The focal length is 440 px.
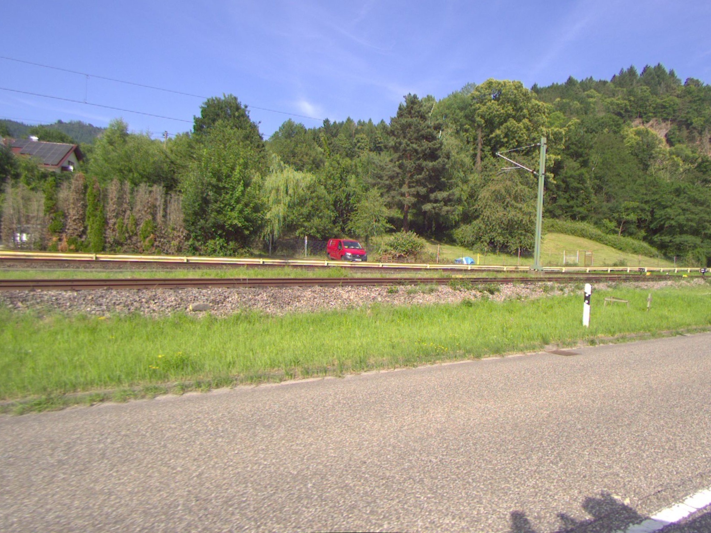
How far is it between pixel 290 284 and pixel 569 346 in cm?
708

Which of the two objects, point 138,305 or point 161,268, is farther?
point 161,268

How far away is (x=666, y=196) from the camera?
2828 inches

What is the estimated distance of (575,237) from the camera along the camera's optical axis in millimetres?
73799

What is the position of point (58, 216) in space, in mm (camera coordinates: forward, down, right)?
(22740, -2488, -15277)

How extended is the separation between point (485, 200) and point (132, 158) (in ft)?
128

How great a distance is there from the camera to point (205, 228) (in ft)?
86.0

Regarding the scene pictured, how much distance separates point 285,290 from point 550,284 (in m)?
11.8

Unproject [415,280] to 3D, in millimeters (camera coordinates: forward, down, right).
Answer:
(14168, 457, 1949)

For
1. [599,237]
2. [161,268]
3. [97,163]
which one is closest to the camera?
[161,268]

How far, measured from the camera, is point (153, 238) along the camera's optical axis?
979 inches

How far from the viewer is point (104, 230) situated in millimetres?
23503

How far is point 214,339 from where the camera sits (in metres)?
7.77

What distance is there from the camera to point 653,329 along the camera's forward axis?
36.2 feet

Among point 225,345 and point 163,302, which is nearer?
point 225,345

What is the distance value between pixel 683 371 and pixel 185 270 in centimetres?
1340

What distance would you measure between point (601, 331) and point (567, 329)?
4.01 ft

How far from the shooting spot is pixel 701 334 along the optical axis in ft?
35.2

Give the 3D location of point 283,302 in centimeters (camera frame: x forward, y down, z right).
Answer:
(1073, 84, -175)

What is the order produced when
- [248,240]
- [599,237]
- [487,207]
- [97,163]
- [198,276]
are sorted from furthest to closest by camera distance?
[599,237], [487,207], [97,163], [248,240], [198,276]

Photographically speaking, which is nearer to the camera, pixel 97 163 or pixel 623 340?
pixel 623 340

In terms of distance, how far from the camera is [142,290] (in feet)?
31.9

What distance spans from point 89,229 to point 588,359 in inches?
950
